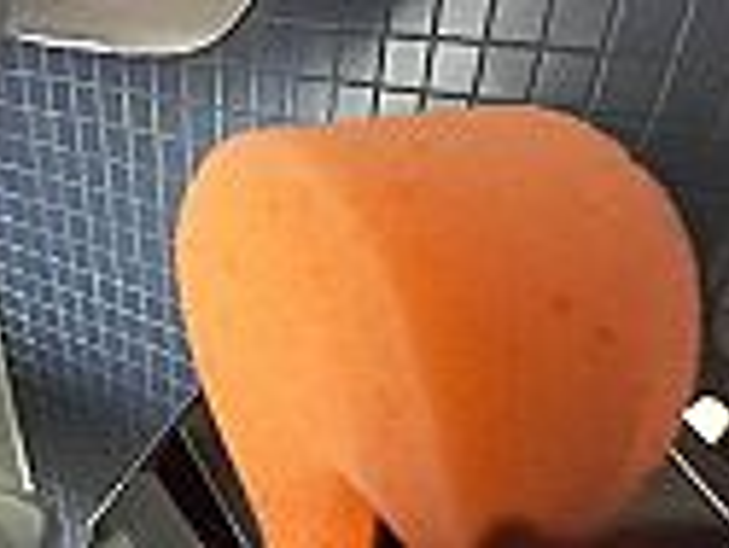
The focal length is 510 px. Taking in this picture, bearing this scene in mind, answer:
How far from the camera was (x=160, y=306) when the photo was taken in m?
0.803

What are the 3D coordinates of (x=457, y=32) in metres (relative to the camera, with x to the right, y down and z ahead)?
(0.087, -0.227, 0.483)

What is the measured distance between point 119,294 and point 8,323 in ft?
1.171

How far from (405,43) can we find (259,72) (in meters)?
0.180

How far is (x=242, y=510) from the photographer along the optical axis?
502mm

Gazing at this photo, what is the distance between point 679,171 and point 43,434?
1.276 meters

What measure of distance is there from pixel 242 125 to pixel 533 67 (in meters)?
0.338

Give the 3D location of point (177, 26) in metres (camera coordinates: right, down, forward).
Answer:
(-0.205, -0.273, 0.554)

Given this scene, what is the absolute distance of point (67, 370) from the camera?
0.975 meters

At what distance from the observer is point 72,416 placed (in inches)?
40.61

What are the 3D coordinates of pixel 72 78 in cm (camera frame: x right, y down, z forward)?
(-41.2, -27.6, 70.4)

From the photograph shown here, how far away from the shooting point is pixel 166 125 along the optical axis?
2.195 ft

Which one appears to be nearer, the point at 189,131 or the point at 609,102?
the point at 609,102

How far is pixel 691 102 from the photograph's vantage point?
1.421 ft

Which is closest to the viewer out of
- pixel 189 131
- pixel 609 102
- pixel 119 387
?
pixel 609 102

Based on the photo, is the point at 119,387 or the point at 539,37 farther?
the point at 119,387

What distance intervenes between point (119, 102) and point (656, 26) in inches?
24.88

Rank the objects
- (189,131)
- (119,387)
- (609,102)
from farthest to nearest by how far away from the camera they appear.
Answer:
(119,387) > (189,131) > (609,102)

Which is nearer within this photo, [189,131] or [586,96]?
[586,96]

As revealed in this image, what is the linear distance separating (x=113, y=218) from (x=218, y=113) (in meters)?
0.275

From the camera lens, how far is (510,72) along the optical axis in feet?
1.580

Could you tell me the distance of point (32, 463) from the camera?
46.93 inches

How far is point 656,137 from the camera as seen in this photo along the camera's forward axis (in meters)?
0.450
